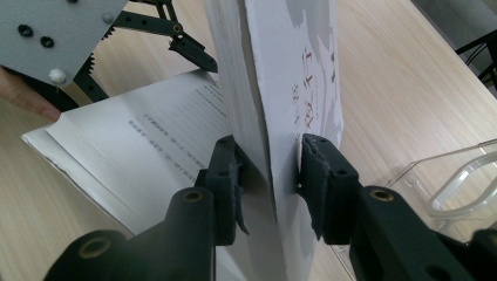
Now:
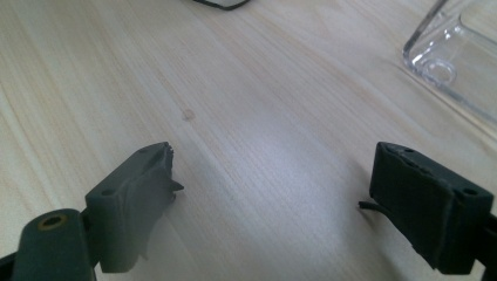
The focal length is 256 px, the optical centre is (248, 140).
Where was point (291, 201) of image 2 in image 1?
out of view
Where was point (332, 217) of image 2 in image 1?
out of view
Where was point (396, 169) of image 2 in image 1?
on the gripper
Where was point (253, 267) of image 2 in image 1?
out of view
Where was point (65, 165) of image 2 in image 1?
out of view
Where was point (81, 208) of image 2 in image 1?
on the gripper
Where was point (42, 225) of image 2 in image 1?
on the gripper
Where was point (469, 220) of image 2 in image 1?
on the gripper
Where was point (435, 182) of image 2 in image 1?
on the gripper
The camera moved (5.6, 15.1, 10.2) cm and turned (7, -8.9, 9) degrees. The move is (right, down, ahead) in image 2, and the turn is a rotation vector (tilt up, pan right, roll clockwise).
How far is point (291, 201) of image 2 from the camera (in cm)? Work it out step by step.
Same point in image 1: out of view, so can't triangulate
Depth by eye: about 10.1 cm
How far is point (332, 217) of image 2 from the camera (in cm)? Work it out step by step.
Same point in image 1: out of view, so can't triangulate
Depth by eye: about 9.9 cm
